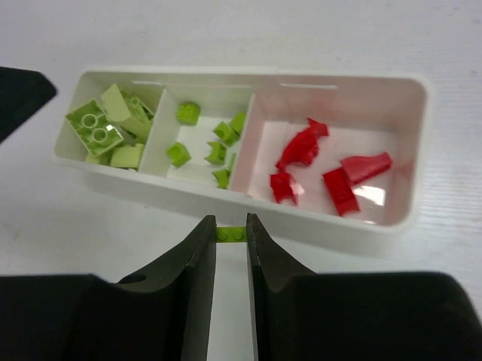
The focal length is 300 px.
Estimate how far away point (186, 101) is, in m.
0.275
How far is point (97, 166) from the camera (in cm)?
23.9
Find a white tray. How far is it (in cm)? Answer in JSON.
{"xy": [375, 114], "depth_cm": 22.8}
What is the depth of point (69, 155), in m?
0.277
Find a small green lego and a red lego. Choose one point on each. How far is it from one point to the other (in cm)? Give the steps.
Small green lego: pixel (178, 153), depth ≈ 27.6 cm
Red lego: pixel (343, 198), depth ≈ 21.3 cm
Difference in the image plane ≈ 13.8 cm
Depth difference = 27.6 - 21.3 = 6.3 cm
Distance = sqrt(difference in the image plane^2 + depth difference^2) = sqrt(13.8^2 + 6.3^2) = 15.2 cm
